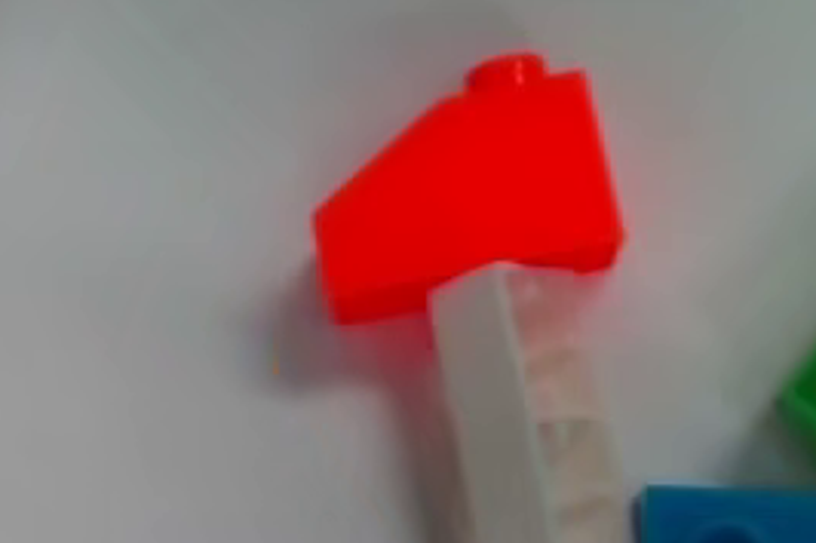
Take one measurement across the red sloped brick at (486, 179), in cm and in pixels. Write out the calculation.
Real size ~ 3.1 cm
Opposite edges: (315, 219), (605, 152)
Apparent size = sqrt((605 - 315)**2 + (219 - 152)**2) = 298 px
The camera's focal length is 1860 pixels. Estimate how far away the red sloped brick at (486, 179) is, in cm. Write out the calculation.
Depth = focal length * real size / apparent size = 1860 * 3.1 / 298 = 19.3 cm
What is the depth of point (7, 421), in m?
0.199
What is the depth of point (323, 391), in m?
0.200
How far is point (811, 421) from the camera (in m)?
0.188
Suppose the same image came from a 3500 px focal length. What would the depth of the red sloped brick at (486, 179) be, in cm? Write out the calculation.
Depth = focal length * real size / apparent size = 3500 * 3.1 / 298 = 36.4 cm
